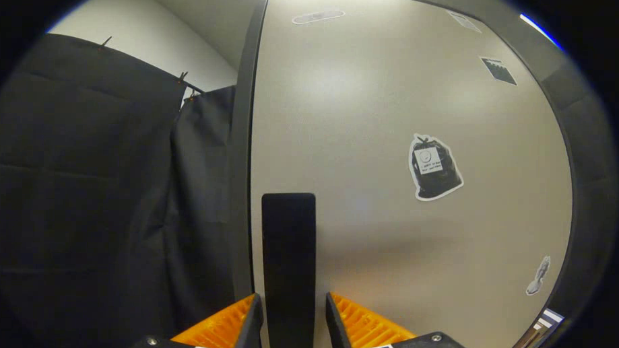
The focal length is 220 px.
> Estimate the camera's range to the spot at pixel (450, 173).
approximately 144 millimetres
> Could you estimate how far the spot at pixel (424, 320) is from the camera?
approximately 119 millimetres
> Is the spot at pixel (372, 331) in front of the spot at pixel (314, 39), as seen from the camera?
yes
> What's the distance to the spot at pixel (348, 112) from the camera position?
approximately 163 millimetres
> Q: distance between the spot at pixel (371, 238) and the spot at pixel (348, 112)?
approximately 110 millimetres
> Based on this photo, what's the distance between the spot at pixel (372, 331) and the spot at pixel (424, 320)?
approximately 88 millimetres
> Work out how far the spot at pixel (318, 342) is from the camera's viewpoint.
approximately 121 millimetres
